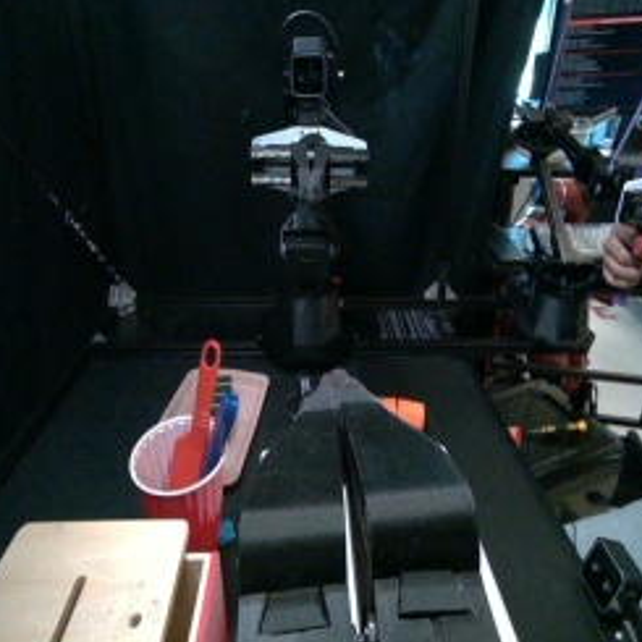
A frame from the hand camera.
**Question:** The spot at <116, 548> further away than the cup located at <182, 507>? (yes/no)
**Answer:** no

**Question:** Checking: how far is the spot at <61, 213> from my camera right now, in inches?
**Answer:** 26.7 inches

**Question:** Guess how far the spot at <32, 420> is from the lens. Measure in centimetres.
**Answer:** 57.6 centimetres

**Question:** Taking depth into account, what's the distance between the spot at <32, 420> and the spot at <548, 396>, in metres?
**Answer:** 1.052 metres

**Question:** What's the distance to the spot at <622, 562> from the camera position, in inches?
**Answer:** 14.3 inches

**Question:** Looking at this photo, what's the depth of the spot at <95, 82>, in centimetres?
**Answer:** 74.3 centimetres

